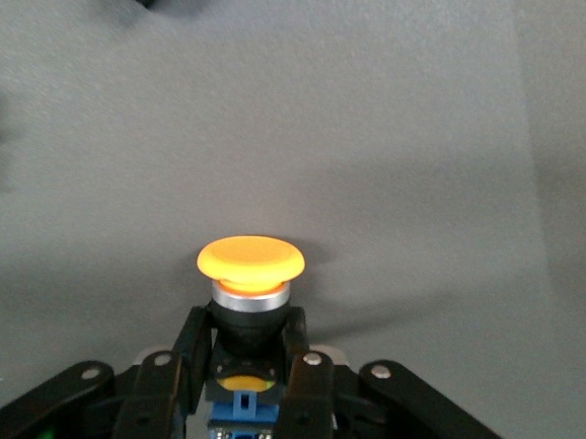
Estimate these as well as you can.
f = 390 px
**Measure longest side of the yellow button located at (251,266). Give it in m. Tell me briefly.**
Measured along its longest side, the yellow button located at (251,266) is about 0.038 meters.

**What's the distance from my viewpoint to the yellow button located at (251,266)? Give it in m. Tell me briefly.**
The yellow button located at (251,266) is at a depth of 0.137 meters.

